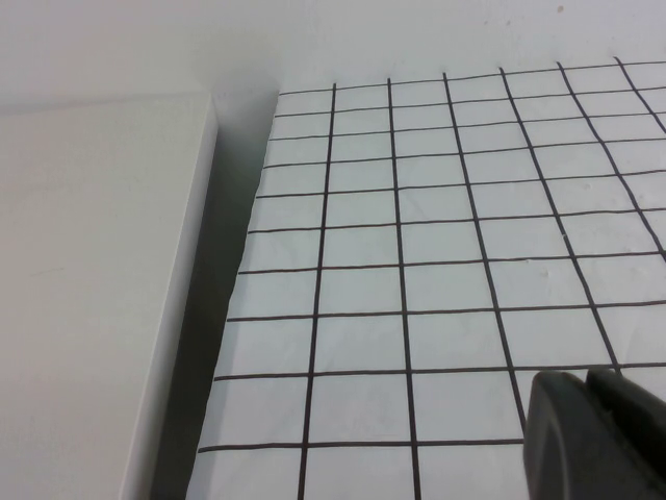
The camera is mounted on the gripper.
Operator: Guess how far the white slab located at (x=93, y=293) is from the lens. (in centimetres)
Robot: Roughly 38.0 centimetres.
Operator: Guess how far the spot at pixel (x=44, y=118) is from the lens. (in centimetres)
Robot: Roughly 56.1 centimetres.
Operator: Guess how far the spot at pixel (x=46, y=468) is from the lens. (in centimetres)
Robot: Roughly 29.2 centimetres.
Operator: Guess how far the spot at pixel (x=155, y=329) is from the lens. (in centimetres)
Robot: Roughly 35.3 centimetres.
